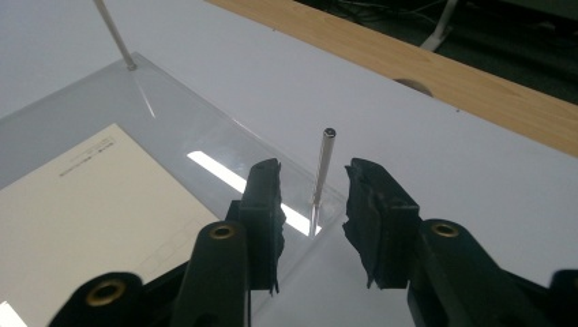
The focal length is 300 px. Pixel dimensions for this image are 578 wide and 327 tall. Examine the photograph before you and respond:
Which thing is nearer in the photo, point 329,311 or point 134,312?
point 134,312

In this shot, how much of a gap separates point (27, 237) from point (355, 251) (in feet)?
0.659

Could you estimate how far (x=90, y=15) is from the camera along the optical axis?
0.331m

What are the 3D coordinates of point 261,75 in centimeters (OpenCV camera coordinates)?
(-2.5, -8.2, 27.6)

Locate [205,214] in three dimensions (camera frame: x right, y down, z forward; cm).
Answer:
(-5.4, 3.4, 19.3)

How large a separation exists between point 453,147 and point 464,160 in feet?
0.041

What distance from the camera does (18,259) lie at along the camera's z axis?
173 mm

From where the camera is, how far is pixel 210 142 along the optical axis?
229 mm

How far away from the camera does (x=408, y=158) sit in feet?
0.734

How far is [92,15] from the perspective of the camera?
33.2 cm

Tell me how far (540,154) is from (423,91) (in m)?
0.113

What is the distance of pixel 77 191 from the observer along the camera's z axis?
0.200m

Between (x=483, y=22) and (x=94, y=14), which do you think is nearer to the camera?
(x=94, y=14)

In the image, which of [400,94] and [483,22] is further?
[483,22]

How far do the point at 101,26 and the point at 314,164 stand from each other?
28.6 centimetres

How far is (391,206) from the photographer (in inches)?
2.87

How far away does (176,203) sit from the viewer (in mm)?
197
